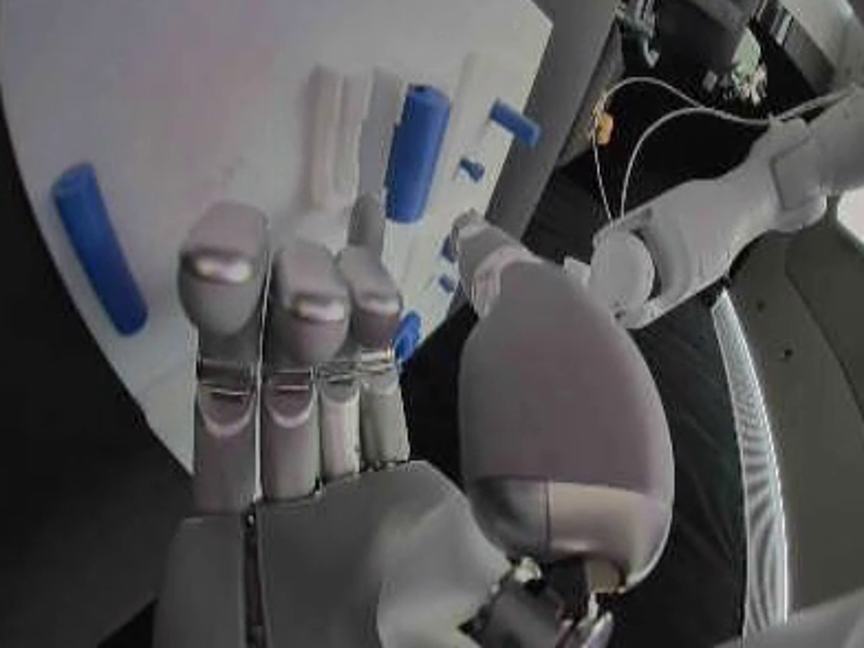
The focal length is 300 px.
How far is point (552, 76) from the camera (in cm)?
31.5
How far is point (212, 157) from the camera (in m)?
0.090
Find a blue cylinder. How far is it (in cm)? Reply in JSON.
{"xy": [424, 124], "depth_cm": 13.1}
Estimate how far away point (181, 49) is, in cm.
6.3
